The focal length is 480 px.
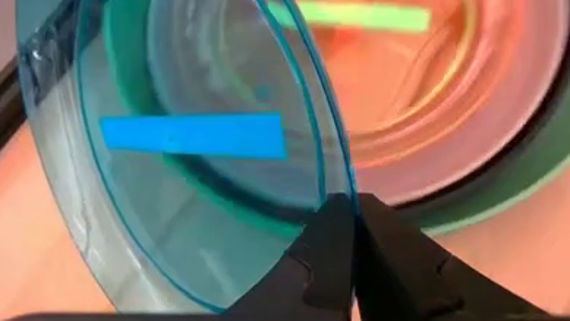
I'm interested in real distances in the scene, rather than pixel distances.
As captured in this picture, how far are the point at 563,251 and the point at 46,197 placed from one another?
0.911 ft

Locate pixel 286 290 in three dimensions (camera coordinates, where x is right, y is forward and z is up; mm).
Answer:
(0, 64, -17)

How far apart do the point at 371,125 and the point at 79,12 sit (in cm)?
11.8

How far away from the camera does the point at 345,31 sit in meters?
0.222

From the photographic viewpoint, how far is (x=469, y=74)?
0.196 metres

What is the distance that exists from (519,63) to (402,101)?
0.050 m

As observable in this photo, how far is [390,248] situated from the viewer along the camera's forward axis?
0.076 m

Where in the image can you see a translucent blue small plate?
(186,123)

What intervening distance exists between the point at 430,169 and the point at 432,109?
0.027 metres

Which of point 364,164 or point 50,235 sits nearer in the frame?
point 364,164

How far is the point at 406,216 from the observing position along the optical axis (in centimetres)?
18.6

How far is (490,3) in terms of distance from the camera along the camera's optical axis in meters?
0.203

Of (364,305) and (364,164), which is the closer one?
(364,305)

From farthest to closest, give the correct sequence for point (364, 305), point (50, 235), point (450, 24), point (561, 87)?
1. point (50, 235)
2. point (450, 24)
3. point (561, 87)
4. point (364, 305)

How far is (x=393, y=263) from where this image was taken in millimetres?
71

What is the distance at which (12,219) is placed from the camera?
276mm

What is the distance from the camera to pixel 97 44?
0.535 ft

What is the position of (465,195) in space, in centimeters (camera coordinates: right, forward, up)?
(7.1, 18.5, -1.4)
